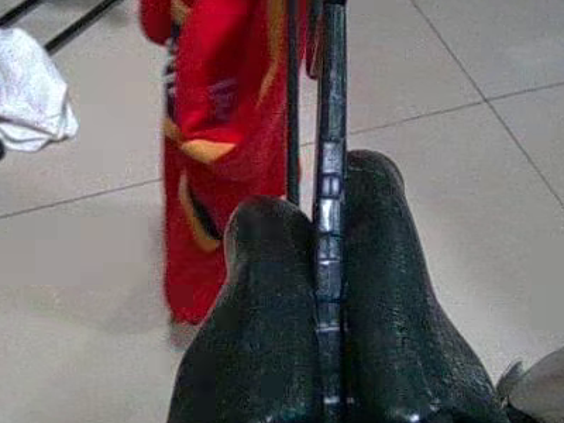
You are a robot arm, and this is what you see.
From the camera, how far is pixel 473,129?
approximately 1.091 meters

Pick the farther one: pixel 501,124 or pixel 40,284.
pixel 501,124

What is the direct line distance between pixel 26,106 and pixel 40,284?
approximately 0.332 meters

